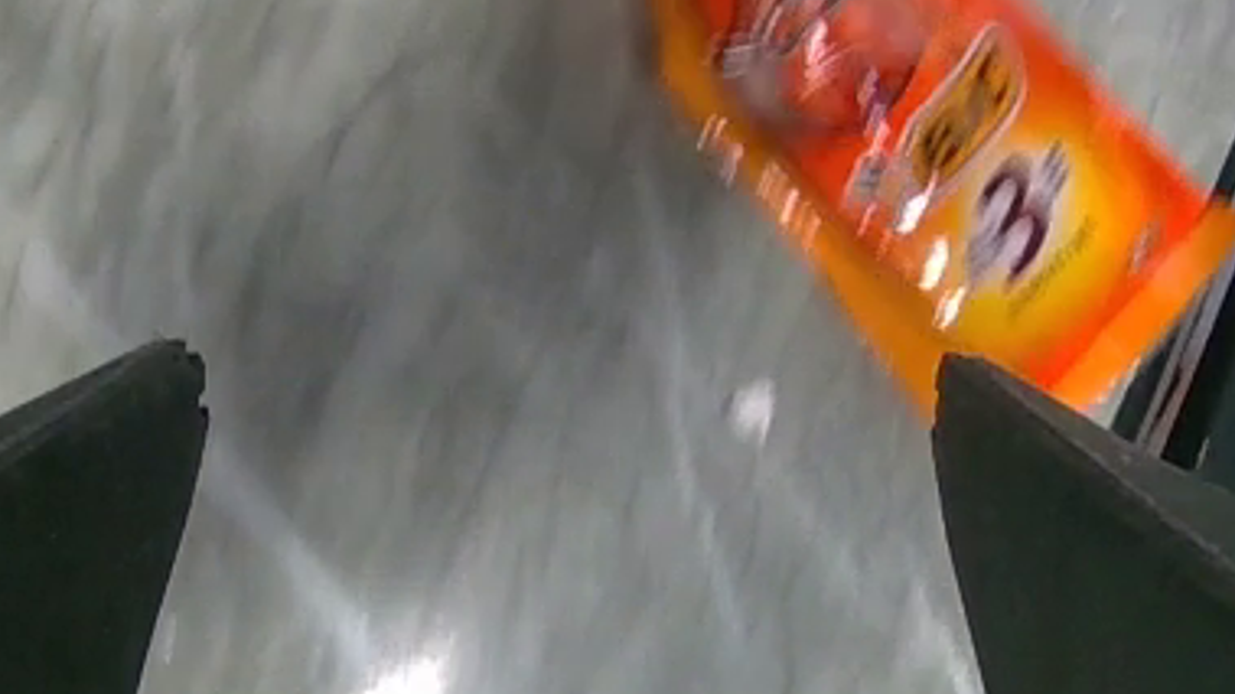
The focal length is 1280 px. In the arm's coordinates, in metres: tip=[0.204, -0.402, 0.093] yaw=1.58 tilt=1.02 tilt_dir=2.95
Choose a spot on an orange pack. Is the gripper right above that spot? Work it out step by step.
Orange pack: pixel (855, 57)
Where the gripper would land: (446, 376)
Gap right in the picture: about 0.064 m
Gap up in the picture: about 0.055 m
Picture right, in the arm's axes = (cos(yaw), sin(yaw)) = (cos(1.58), sin(1.58)) = (-0.009, 1.000)
Picture up, in the arm's axes = (-sin(yaw), cos(yaw)) = (-1.000, -0.009)
Move = gap right * picture right + gap up * picture up = 0.064 * (-0.009, 1.000) + 0.055 * (-1.000, -0.009) = (-0.056, 0.064) m
Target = tip + move = (0.204, -0.402) + (-0.056, 0.064) = (0.148, -0.338) m
Length of the move = sqrt((-0.056)^2 + 0.064^2) = 0.085 m
Lined up (within 0.02 m)? 0.085 >= 0.02, so no
